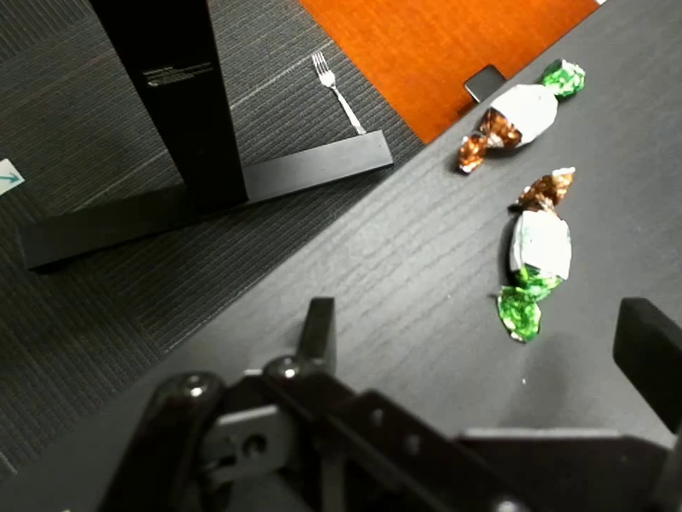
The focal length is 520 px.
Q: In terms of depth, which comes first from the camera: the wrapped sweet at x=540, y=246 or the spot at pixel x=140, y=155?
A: wrapped sweet at x=540, y=246
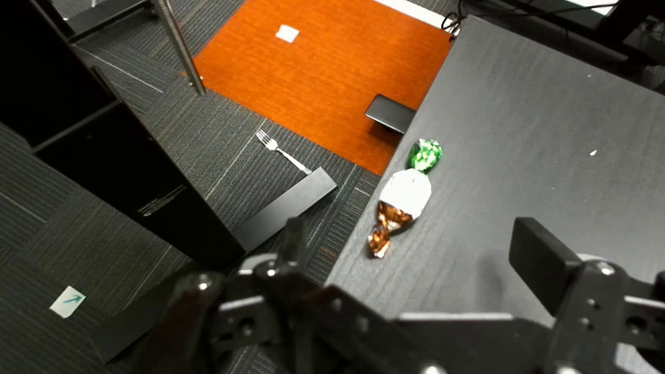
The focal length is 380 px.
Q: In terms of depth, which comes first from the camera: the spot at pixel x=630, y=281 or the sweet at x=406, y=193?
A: spot at pixel x=630, y=281
